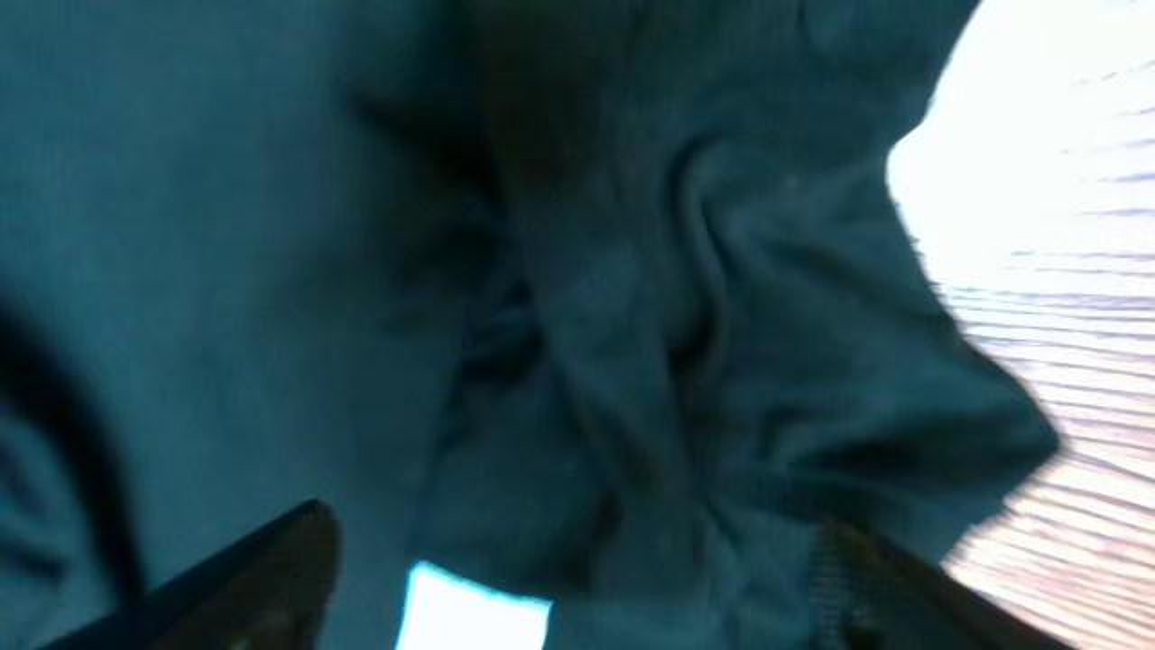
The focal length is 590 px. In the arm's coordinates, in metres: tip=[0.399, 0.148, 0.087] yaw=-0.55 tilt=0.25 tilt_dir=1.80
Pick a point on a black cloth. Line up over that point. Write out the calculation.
Black cloth: pixel (459, 264)
Where the gripper would land: (623, 373)
Error right in the picture ≈ -0.050 m
Error up in the picture ≈ 0.028 m
Picture right, in the arm's axes = (cos(yaw), sin(yaw)) = (cos(-0.55), sin(-0.55)) = (0.853, -0.523)
Picture up, in the arm's axes = (-sin(yaw), cos(yaw)) = (0.523, 0.853)
Move = error right × picture right + error up × picture up = -0.050 × (0.853, -0.523) + 0.028 × (0.523, 0.853) = (-0.028, 0.050) m
New position = tip + move = (0.399, 0.148) + (-0.028, 0.050) = (0.371, 0.198) m
Length of the move = √((-0.028)² + 0.050²) = 0.057 m
Already lined up (within 0.02 m)? 0.057 ≥ 0.02, so no
